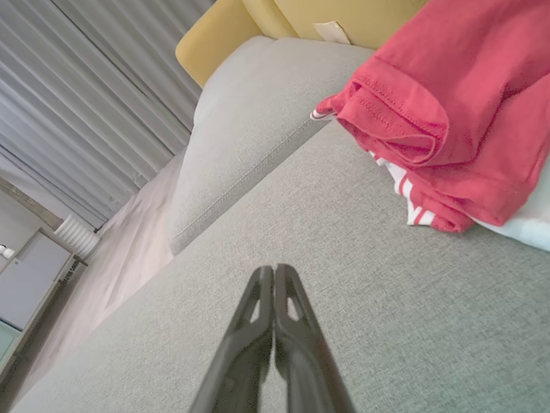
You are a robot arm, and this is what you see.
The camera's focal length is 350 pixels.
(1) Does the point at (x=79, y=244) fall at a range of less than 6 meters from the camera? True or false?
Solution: true
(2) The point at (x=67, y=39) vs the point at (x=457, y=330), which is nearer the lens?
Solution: the point at (x=457, y=330)
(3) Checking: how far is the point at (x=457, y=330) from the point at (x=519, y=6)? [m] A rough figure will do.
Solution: 0.2 meters
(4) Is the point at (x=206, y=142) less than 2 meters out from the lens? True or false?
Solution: true
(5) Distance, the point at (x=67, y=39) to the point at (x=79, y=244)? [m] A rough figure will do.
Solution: 1.9 meters
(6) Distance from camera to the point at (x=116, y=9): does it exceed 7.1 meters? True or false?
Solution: false
